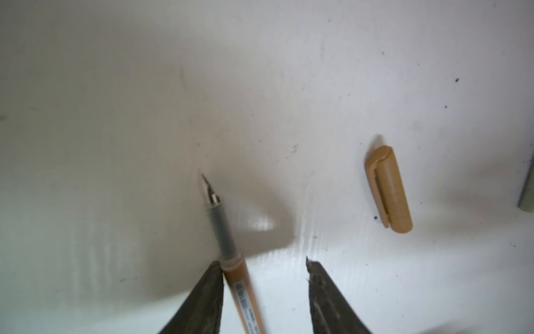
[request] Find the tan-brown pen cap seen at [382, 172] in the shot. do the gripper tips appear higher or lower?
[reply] Lower.
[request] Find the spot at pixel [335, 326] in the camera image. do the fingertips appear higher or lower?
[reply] Higher.
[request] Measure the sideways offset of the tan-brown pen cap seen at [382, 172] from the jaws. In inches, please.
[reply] Right by 2.7 inches.
